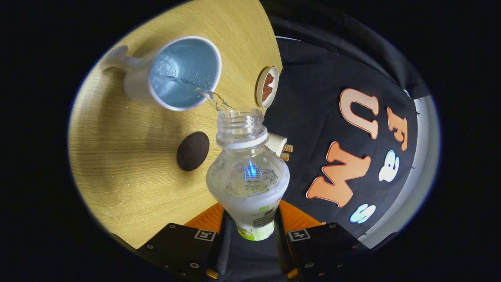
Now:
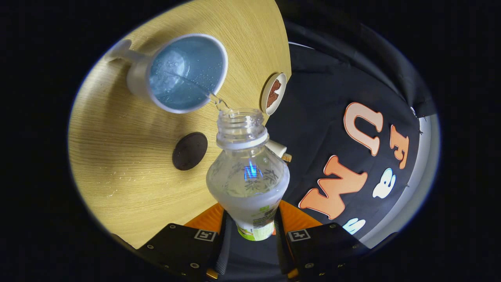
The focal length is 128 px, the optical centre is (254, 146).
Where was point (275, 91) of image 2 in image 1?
[269, 85]
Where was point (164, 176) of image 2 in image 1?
[171, 178]
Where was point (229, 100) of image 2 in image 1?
[225, 97]
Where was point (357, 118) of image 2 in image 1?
[352, 103]
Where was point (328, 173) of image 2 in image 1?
[331, 160]
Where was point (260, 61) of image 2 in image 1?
[250, 57]
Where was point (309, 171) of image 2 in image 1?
[312, 160]
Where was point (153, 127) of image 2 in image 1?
[155, 130]
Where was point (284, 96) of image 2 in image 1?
[278, 89]
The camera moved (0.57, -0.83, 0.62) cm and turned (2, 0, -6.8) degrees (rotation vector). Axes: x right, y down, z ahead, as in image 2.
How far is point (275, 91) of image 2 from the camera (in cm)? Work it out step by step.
Match in image 1: (269, 85)
Lens distortion: too large to triangulate
Depth by eye ≈ 48.8 cm
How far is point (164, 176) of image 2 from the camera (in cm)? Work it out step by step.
Match in image 1: (171, 178)
Lens distortion: too large to triangulate
Depth by eye ≈ 25.6 cm
